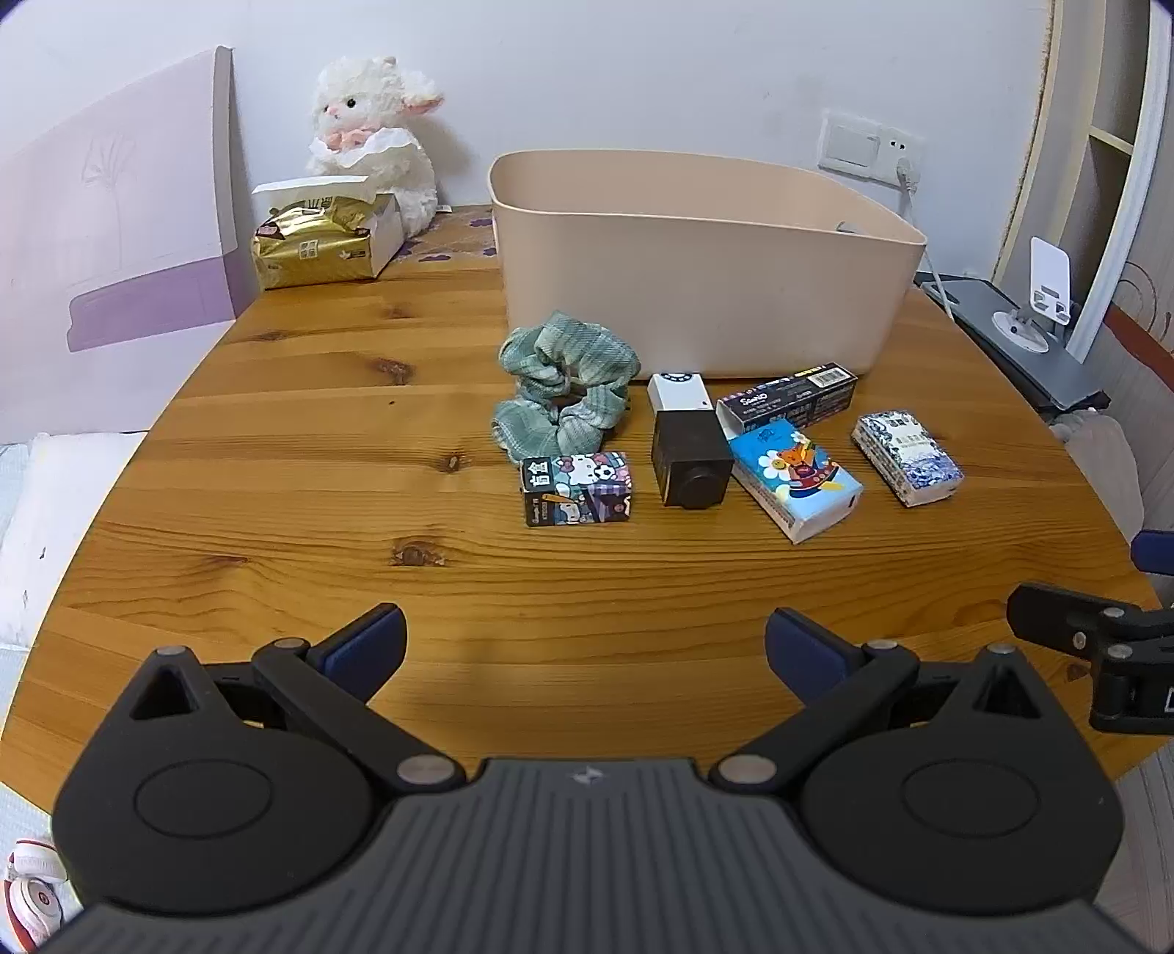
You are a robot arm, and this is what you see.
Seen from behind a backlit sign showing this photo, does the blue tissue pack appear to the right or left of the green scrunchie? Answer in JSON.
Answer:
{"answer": "left"}
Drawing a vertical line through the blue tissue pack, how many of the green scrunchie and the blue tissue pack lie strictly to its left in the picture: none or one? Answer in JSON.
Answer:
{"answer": "one"}
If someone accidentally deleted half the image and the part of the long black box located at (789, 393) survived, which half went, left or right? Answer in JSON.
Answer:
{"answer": "left"}
